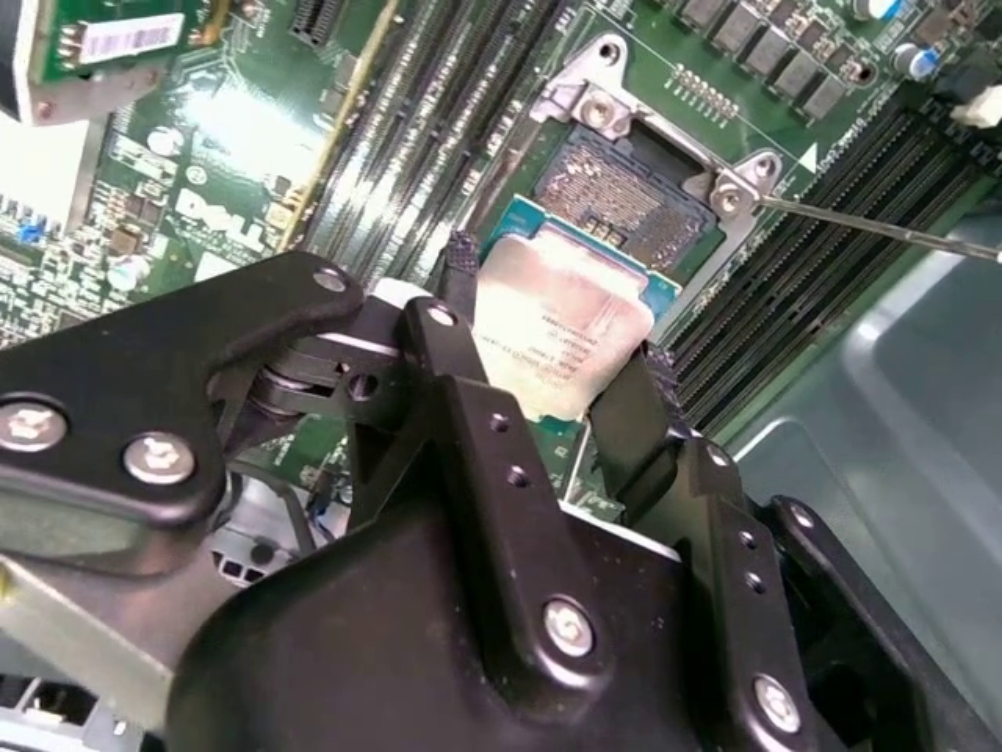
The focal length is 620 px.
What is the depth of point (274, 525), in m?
0.280
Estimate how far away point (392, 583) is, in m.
0.064
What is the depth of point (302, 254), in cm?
10.7
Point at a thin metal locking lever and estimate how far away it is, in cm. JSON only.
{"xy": [885, 229], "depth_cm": 13.8}
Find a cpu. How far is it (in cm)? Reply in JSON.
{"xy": [561, 321], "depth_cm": 14.4}
